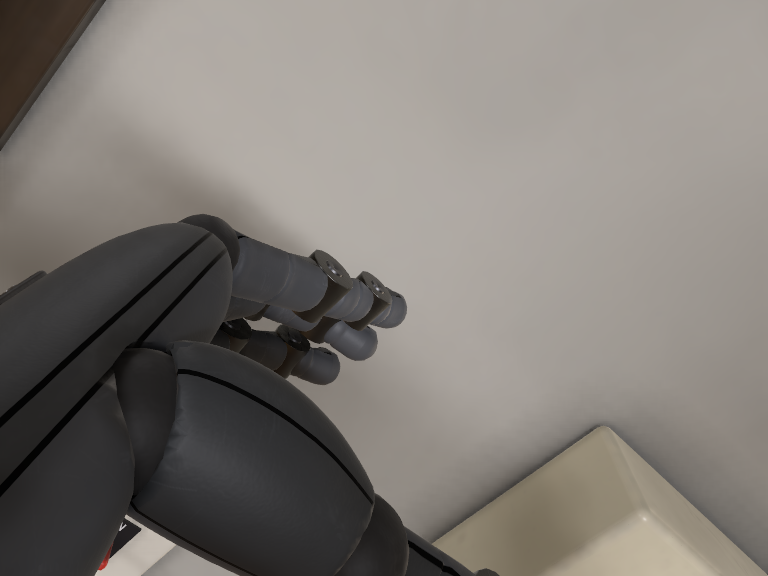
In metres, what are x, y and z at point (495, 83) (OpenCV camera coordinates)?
(0.052, -0.095, 0.290)

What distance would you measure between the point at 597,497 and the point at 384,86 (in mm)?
240

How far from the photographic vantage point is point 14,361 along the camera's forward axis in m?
0.068

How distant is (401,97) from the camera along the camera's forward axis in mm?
294

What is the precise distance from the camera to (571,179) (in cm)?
30.9

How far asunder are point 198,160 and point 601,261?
8.37 inches

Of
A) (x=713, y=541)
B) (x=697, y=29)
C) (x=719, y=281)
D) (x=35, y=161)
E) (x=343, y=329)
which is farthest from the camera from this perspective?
(x=713, y=541)

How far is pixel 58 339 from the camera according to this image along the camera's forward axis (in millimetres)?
73

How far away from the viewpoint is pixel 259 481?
0.256 ft

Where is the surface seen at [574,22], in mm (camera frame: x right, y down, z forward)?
(85, -118, 278)

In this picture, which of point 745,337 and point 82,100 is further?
point 745,337

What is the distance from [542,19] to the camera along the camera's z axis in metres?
0.278

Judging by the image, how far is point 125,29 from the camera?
283 mm

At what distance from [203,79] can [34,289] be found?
0.234 metres

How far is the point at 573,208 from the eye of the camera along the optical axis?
1.037 feet

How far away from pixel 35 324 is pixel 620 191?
0.291 metres

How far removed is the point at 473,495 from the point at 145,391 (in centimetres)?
35.7

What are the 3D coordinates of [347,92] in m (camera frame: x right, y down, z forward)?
(-0.017, -0.092, 0.293)

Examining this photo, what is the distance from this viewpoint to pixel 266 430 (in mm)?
80

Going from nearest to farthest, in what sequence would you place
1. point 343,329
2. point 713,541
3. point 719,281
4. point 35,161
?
point 343,329, point 35,161, point 719,281, point 713,541

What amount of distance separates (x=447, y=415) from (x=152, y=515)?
30.8cm

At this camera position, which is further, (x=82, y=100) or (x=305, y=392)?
(x=305, y=392)
